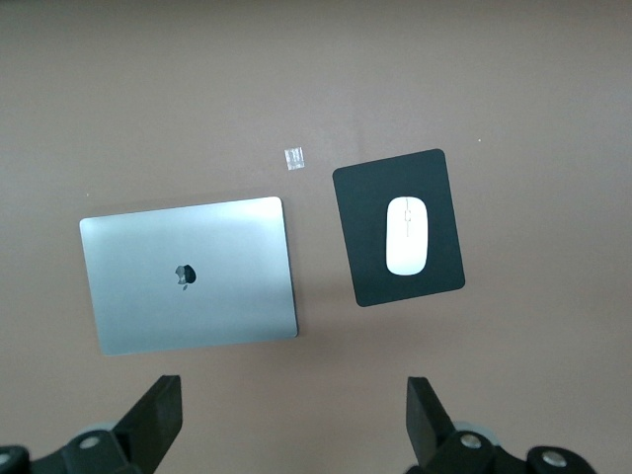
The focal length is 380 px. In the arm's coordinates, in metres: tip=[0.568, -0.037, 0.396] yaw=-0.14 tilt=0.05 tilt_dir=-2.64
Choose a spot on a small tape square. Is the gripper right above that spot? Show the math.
Small tape square: pixel (295, 159)
Where the gripper would land: (324, 250)
Gap right in the image ≈ -0.040 m
Gap up in the image ≈ 0.133 m
Image right, in the arm's axes = (cos(yaw), sin(yaw)) = (cos(-0.14), sin(-0.14)) = (0.990, -0.140)
Image up, in the arm's axes = (-sin(yaw), cos(yaw)) = (0.140, 0.990)
Move = gap right × image right + gap up × image up = -0.040 × (0.990, -0.140) + 0.133 × (0.140, 0.990) = (-0.021, 0.137) m
Target = tip + move = (0.568, -0.037) + (-0.021, 0.137) = (0.547, 0.100) m
Distance to move = √((-0.021)² + 0.137²) = 0.139 m
Lined up (within 0.02 m)? 0.139 ≥ 0.02, so no
